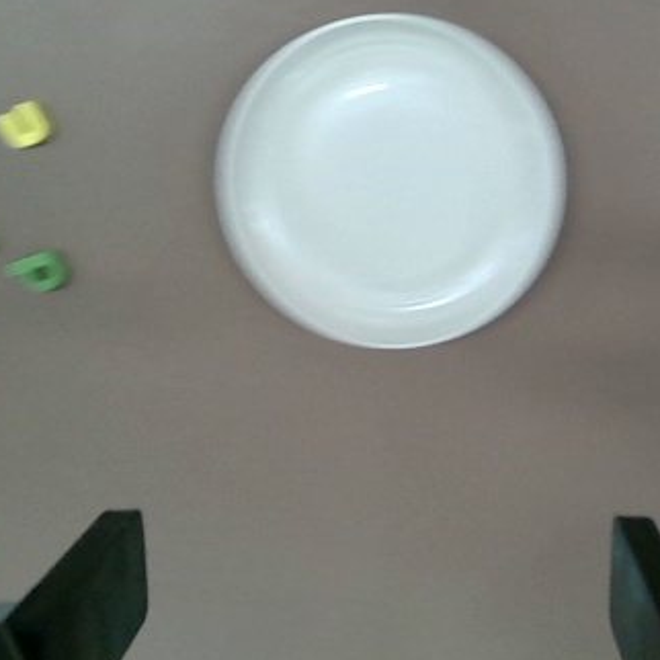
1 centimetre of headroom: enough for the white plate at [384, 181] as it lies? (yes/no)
no
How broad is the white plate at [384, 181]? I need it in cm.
roughly 20.5 centimetres
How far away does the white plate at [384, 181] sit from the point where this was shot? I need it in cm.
roughly 48.5 centimetres
